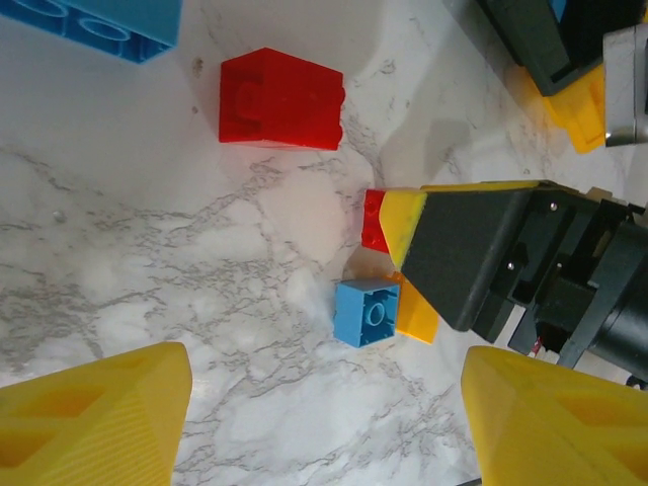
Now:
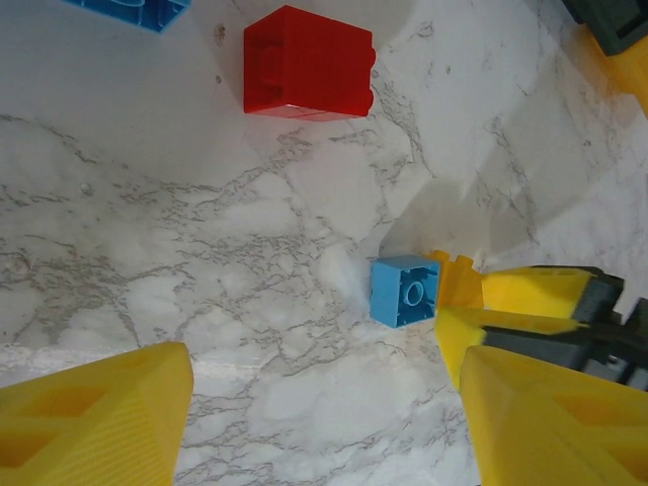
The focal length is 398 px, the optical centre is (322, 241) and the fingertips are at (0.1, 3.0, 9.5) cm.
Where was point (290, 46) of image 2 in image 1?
[268, 84]
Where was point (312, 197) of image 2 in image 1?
[281, 223]
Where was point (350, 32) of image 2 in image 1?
[324, 73]
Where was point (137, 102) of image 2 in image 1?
[114, 131]
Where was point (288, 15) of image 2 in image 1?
[267, 56]
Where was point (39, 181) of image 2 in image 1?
[11, 209]
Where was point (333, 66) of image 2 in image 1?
[308, 104]
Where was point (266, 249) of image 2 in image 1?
[237, 274]
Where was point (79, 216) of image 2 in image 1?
[50, 243]
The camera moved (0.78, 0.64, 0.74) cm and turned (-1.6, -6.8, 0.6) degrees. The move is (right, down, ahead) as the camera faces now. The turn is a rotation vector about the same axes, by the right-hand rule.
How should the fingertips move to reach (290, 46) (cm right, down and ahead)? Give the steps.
Same point in image 1: (268, 84)
Lens distortion: small
With the camera's turn undone = (268, 84) rotated by (1.6, 6.8, -0.6) degrees = (314, 73)
Shift in y = 73 - 46 = 27 px
Pixels from centre = 73 - 241 = -168 px
Depth = (focal length × move down - pixels from centre × move ahead) / shift = (398 × 0.64 - (-168) × 0.74) / 27 = (254.72 - (-124.32)) / 27 = 379.04 / 27 = 14.0 cm
Right of the camera = (x - centre x) × depth / focal length = (290 - 322) × 14.0 / 398 = -1.1 cm
Down from the camera = (y - centre y) × depth / focal length = (46 - 241) × 14.0 / 398 = -6.9 cm
Offset = (right, down, depth) - fingertips = (-1.1, -6.9, 14.0) - (0.1, 3.0, 9.5) = (-1.2, -9.9, 4.5) cm
Would the fingertips close on that exact spot? no
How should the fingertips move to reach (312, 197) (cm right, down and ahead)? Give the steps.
Same point in image 1: (281, 223)
Lens distortion: small
With the camera's turn undone = (281, 223) rotated by (1.6, 6.8, -0.6) degrees = (328, 212)
Shift in x = 328 - 312 = 16 px
Pixels from centre = 328 - 322 = 6 px
Depth = (focal length × move right - pixels from centre × move ahead) / shift = (398 × 0.78 - 6 × 0.74) / 16 = (310.44 - 4.44) / 16 = 306 / 16 = 19.1 cm
Right of the camera = (x - centre x) × depth / focal length = (312 - 322) × 19.1 / 398 = -0.5 cm
Down from the camera = (y - centre y) × depth / focal length = (197 - 241) × 19.1 / 398 = -2.1 cm
Offset = (right, down, depth) - fingertips = (-0.5, -2.1, 19.1) - (0.1, 3.0, 9.5) = (-0.6, -5.1, 9.6) cm
Would the fingertips close on that exact spot? no
